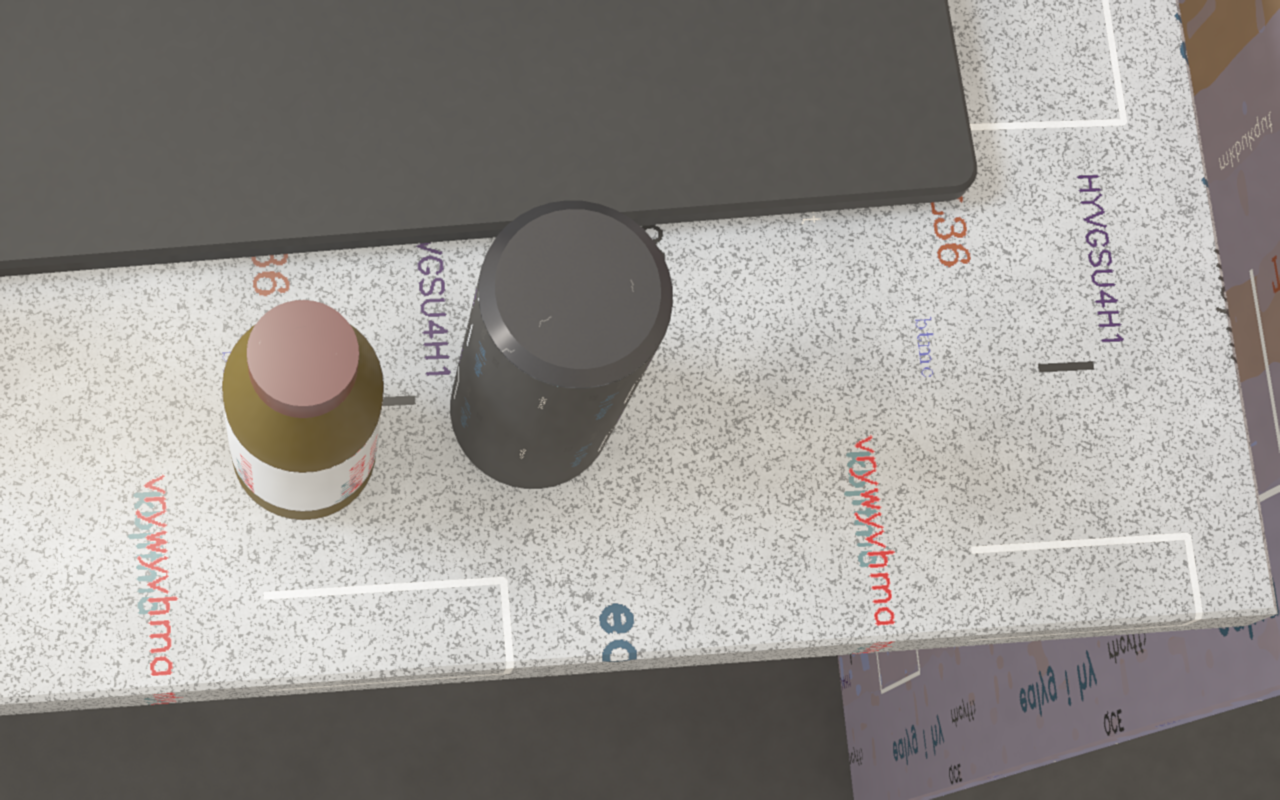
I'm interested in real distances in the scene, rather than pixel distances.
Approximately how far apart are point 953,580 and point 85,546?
0.279 metres

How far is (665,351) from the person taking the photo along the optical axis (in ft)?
2.391

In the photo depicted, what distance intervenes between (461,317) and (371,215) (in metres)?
0.044

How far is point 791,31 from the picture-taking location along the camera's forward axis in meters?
0.752

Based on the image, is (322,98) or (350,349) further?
(322,98)

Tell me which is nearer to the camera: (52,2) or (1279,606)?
(52,2)

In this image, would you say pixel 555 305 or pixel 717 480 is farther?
pixel 717 480

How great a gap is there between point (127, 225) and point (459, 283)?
4.26 inches

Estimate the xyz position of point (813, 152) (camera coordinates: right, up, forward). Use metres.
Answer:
(0.059, 0.084, 0.742)

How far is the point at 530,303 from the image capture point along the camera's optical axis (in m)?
0.585

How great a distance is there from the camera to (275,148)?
715 millimetres

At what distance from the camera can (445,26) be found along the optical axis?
73.4cm

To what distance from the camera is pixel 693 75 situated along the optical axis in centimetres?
74.2

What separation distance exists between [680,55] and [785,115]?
41 mm

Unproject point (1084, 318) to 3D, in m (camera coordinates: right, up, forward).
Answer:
(0.153, 0.028, 0.753)

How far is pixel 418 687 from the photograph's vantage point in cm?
154.4

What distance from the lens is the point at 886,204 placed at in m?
0.749

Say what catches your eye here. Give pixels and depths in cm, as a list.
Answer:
- can [557, 341]: 58.4 cm
